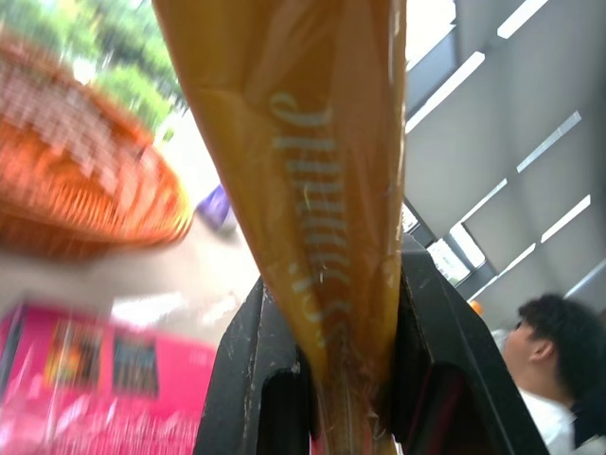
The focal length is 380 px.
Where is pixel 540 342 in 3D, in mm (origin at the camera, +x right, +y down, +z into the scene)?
(576, 277, 897)

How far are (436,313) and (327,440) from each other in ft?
0.102

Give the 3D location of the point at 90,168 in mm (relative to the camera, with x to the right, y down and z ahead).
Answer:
(-183, -52, 318)

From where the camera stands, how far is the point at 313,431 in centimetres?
6.8

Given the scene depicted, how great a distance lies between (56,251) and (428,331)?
258 millimetres

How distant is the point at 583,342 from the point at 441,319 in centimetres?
106.1

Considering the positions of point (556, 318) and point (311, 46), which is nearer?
point (311, 46)

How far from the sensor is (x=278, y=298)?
0.198ft

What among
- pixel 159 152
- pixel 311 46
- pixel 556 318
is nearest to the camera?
pixel 311 46

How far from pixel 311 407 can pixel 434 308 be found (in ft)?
0.092

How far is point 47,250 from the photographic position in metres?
0.238

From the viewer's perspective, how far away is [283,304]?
0.199 ft

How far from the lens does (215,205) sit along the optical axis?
50.1cm

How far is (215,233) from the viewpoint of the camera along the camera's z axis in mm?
500

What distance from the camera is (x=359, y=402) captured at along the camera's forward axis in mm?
65

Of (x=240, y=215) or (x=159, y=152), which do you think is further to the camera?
(x=159, y=152)

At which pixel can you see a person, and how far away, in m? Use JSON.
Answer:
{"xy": [559, 369], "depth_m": 0.877}

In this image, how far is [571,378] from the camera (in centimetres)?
86.6
